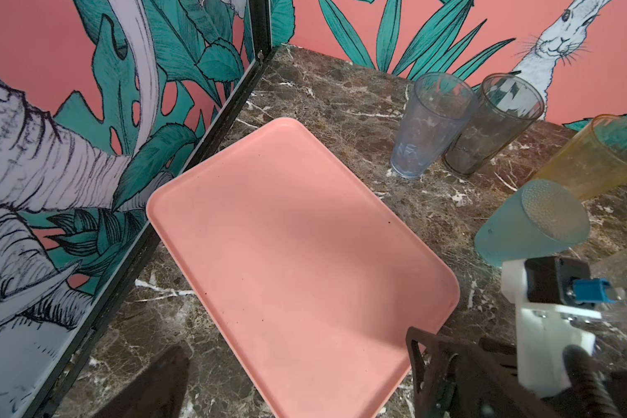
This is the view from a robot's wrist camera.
The horizontal offset in the image from the tool tip to the salmon-pink tray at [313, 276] is 0.5 cm to the left.
Taken left-right from the claw, the tall bluish translucent tumbler at [537, 224] is located 24.5 cm to the right.
